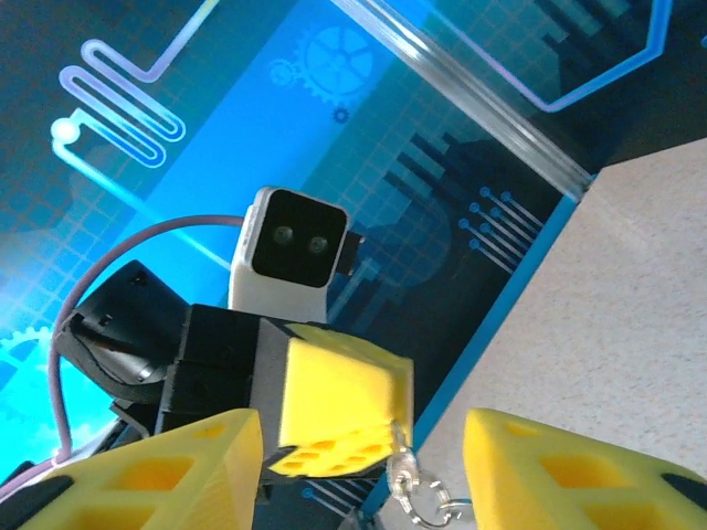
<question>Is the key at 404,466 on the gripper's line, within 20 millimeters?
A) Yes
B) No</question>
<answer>B</answer>
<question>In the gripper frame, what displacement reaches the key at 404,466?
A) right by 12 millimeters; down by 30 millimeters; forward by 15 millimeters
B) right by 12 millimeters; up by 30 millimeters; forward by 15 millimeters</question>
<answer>A</answer>
